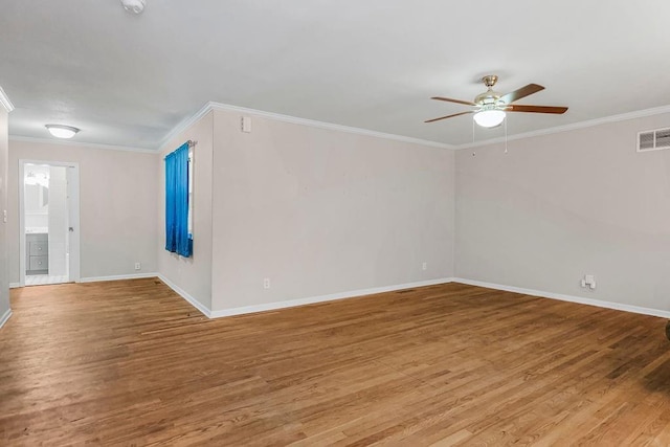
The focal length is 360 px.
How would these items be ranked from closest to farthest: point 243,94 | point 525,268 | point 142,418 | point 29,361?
1. point 142,418
2. point 29,361
3. point 243,94
4. point 525,268

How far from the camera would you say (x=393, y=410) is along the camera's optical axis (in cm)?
220

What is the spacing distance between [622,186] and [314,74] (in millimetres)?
4268

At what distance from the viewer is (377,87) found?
3.60 m

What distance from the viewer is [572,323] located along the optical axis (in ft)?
13.2

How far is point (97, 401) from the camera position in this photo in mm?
2273

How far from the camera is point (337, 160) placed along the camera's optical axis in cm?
520

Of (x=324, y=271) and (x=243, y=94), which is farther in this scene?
(x=324, y=271)

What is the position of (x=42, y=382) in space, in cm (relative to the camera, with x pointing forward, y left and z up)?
(253, 208, -113)

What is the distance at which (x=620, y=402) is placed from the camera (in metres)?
2.31

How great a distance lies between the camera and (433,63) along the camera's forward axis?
9.97ft

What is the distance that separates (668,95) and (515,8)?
298cm

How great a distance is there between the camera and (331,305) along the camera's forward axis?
4855 millimetres

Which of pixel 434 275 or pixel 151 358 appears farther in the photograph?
pixel 434 275

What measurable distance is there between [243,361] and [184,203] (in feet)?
9.17

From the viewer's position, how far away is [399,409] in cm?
221

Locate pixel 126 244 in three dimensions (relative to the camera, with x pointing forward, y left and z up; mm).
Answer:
(6754, 3962, -397)

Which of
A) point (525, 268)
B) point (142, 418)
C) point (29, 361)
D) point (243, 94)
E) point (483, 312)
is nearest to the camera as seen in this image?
point (142, 418)

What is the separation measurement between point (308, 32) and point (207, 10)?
672mm

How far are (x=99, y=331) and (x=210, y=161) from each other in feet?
7.07

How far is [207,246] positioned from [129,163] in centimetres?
370

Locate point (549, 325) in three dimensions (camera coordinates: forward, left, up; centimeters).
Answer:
(398, -239, -113)

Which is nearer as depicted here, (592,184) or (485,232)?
(592,184)
